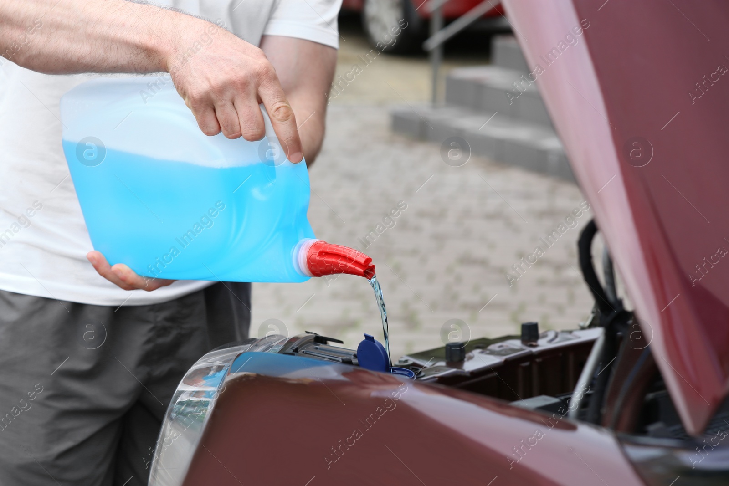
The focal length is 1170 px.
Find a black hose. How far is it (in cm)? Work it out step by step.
Location: (607, 321)
Edge pixels: (593, 219), (599, 422)
Size in the image = sqrt((599 - 593)**2 + (422 - 219)**2) = 203 px
Physical size ~ 25.3 cm
Depth = focal length * physical size / size in the image = 1170 * 25.3 / 203 = 145.8 cm
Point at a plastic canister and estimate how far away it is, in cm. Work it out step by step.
Location: (185, 189)
Edge pixels: (60, 113), (371, 273)
Size in the image = sqrt((371 - 60)**2 + (273 - 113)**2) = 350 px
Physical size ~ 38.1 cm
Depth = focal length * physical size / size in the image = 1170 * 38.1 / 350 = 127.4 cm
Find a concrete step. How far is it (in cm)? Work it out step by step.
Location: (487, 135)
Edge pixels: (391, 110), (566, 157)
Size in the image = sqrt((566 - 391)**2 + (157 - 110)**2) = 181 px
Physical size ~ 72.6 cm
Depth = focal length * physical size / size in the image = 1170 * 72.6 / 181 = 469.3 cm
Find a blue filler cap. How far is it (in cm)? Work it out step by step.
Location: (377, 358)
Edge pixels: (359, 345), (413, 377)
Size in the image = sqrt((413 - 359)**2 + (377 - 345)**2) = 63 px
Physical size ~ 6.4 cm
Depth = focal length * physical size / size in the image = 1170 * 6.4 / 63 = 118.9 cm
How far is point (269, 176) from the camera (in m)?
1.231
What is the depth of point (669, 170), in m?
0.981
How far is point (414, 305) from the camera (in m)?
3.066
